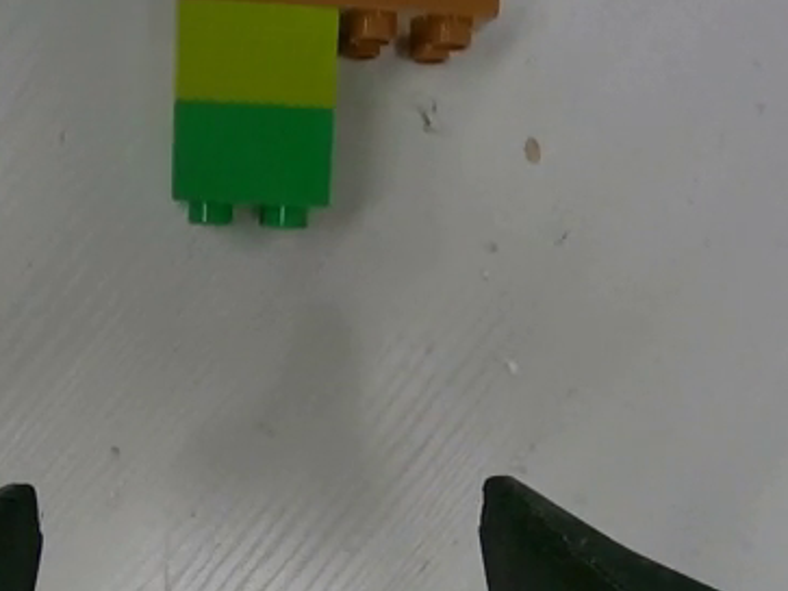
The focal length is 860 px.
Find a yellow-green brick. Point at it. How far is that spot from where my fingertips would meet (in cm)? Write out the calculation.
Where the fingertips would meet: at (259, 504), depth ≈ 14.9 cm
Yellow-green brick: at (244, 51), depth ≈ 16.6 cm
Ahead = object depth - fingertip depth = 16.6 - 14.9 = 1.7 cm
Right of the fingertips ≈ -0.4 cm
Down from the fingertips ≈ -8.5 cm
Straight-line distance = sqrt(ahead^2 + right^2 + down^2) = sqrt(1.7^2 + (-0.4)^2 + (-8.5)^2) = 8.7 cm
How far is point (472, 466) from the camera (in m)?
0.220
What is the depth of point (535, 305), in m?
0.213
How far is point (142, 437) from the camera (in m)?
0.211
